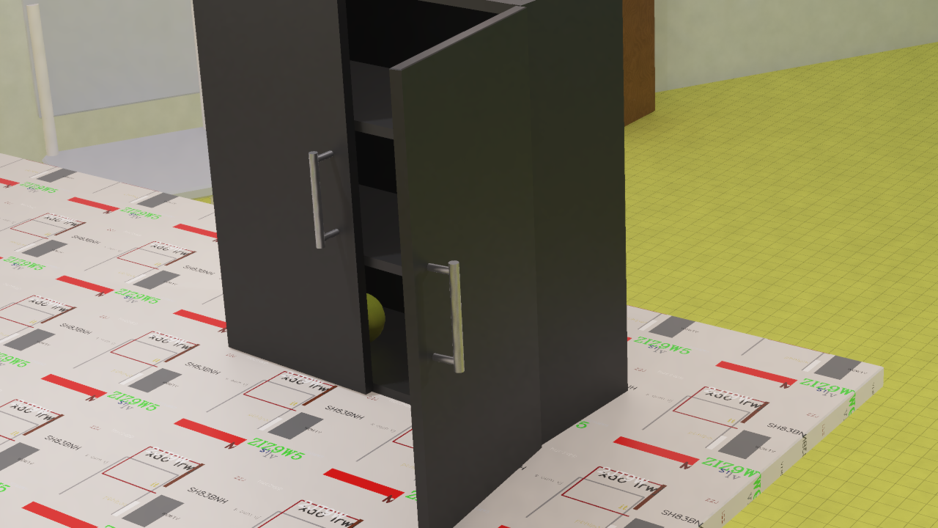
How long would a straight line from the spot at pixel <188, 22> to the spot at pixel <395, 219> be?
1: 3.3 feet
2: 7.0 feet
2
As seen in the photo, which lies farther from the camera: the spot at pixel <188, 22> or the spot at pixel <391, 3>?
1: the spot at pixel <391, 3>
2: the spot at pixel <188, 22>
2
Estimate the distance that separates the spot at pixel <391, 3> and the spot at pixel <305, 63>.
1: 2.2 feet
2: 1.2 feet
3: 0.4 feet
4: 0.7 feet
4
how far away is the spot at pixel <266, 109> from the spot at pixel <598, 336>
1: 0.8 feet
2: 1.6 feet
2
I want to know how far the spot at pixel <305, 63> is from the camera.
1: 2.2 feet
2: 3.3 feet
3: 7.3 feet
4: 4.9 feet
3
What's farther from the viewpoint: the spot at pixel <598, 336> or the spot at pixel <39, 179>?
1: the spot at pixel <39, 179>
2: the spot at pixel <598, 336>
1
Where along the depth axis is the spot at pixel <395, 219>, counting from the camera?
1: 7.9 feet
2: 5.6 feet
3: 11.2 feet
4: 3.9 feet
1
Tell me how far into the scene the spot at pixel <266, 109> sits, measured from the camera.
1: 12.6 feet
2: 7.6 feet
2
